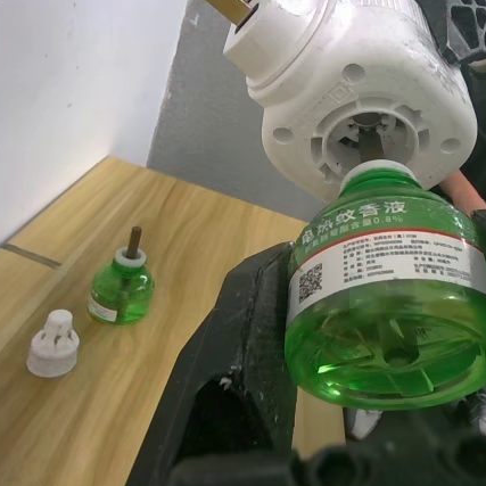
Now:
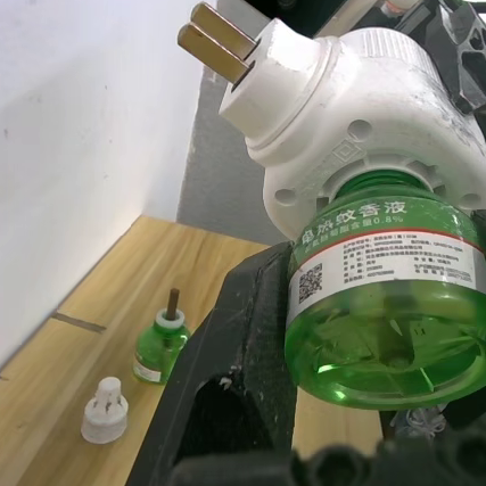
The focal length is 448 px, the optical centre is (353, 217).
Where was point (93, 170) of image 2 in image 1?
[57, 96]
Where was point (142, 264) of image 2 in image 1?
[105, 204]
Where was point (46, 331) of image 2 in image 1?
out of view
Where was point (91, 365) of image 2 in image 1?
[42, 299]
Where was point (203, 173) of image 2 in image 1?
[177, 121]
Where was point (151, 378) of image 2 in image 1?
[107, 317]
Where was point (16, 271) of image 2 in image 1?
out of view
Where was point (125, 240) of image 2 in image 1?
[89, 178]
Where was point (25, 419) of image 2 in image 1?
out of view
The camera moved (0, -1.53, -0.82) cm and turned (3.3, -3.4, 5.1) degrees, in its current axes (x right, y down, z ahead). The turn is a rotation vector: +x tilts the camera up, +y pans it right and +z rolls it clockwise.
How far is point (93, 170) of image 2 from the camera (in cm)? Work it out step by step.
In image 1: (57, 96)
Lens distortion: too large to triangulate
Depth: about 38.4 cm
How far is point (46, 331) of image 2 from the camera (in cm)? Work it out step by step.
In image 1: out of view, so can't triangulate
Depth: about 34.0 cm
